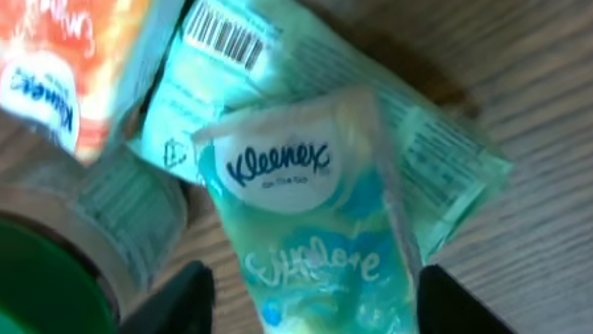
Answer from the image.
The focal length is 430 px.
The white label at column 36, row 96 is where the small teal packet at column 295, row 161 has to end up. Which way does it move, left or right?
Left
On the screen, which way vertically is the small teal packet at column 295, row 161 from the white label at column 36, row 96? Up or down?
Down
